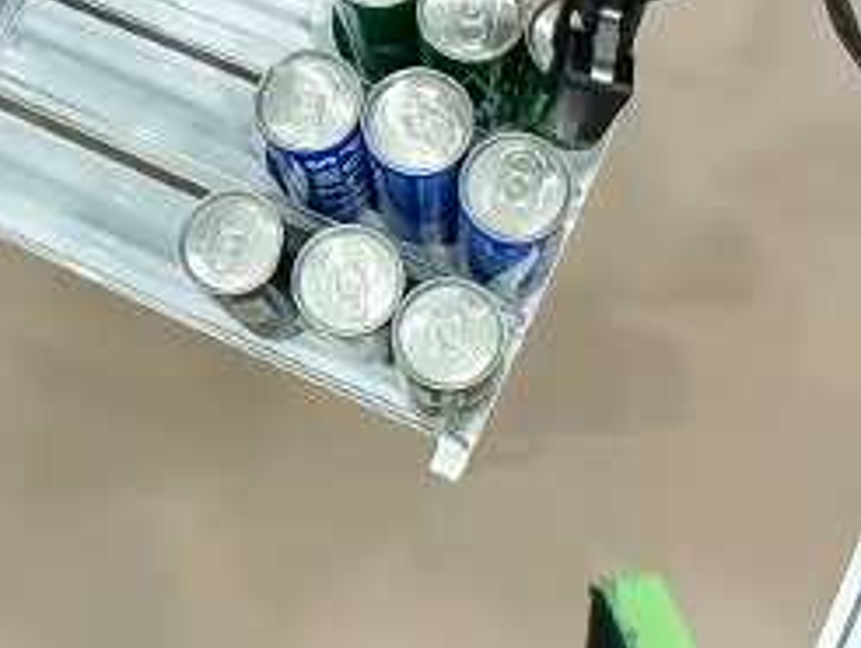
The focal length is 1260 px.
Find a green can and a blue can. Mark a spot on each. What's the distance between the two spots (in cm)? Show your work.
Green can: pixel (470, 5), depth: about 58.5 cm
Blue can: pixel (414, 110), depth: about 57.4 cm
Gap across the image: about 5.9 cm
Depth gap = 58.5 - 57.4 = 1.1 cm
Total distance = sqrt(gap across the image^2 + depth gap^2) = sqrt(5.9^2 + 1.1^2) = 6.0 cm
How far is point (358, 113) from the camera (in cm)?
57.8
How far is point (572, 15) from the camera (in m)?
0.502
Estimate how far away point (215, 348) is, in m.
0.705
